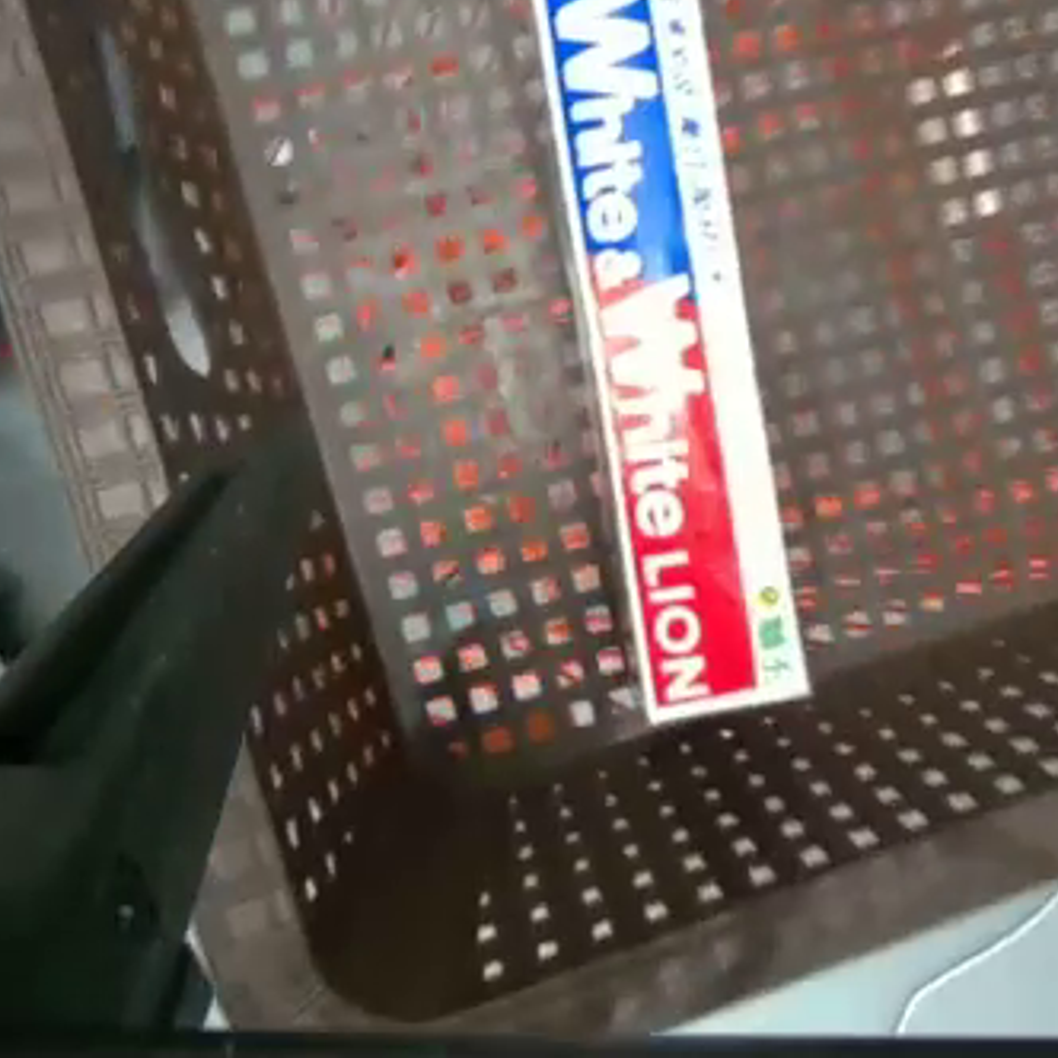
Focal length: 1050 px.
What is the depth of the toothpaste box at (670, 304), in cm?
22.5
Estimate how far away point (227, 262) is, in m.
0.233
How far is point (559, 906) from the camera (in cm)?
21.4
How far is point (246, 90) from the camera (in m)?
0.247
